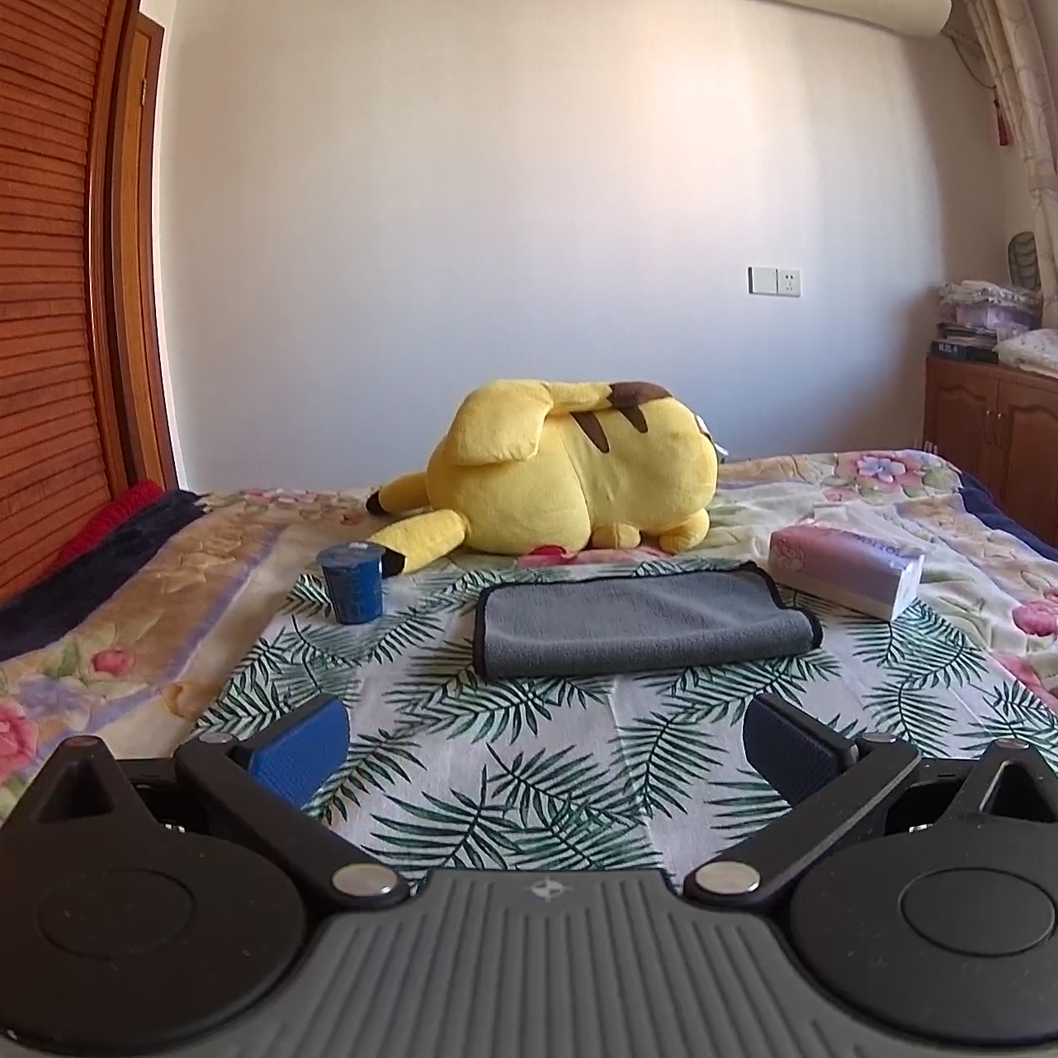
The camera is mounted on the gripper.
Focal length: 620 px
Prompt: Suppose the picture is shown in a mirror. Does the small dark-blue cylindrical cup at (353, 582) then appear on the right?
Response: yes

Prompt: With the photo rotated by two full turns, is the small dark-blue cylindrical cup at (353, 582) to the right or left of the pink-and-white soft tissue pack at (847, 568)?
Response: left

